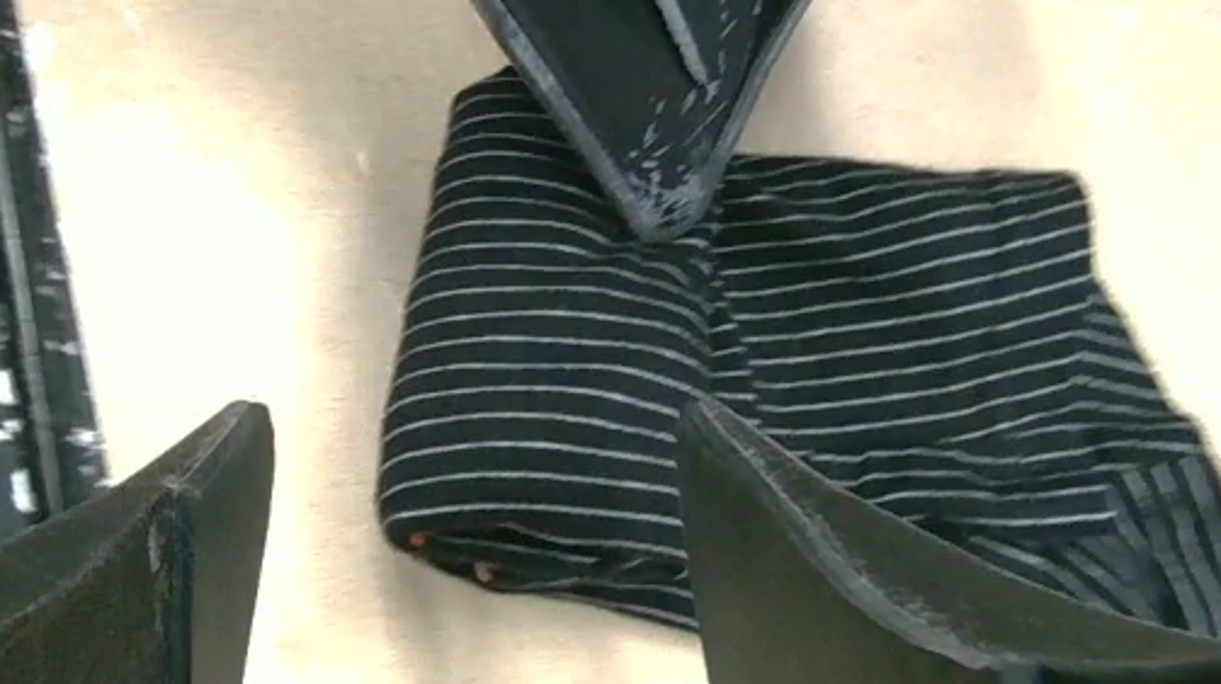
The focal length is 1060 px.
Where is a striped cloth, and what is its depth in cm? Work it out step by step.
Position in the image: (877, 304)
Endpoints: (406, 315), (1213, 462)
Size in pixels = sqrt((1213 - 406)^2 + (462 - 315)^2) = 820 px
Physical size ≈ 15.7 cm
Distance from the camera = focal length * physical size / size in pixels = 1060 * 15.7 / 820 = 20.3 cm
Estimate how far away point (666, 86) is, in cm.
17.6
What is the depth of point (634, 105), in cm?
17.7
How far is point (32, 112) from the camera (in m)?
0.221
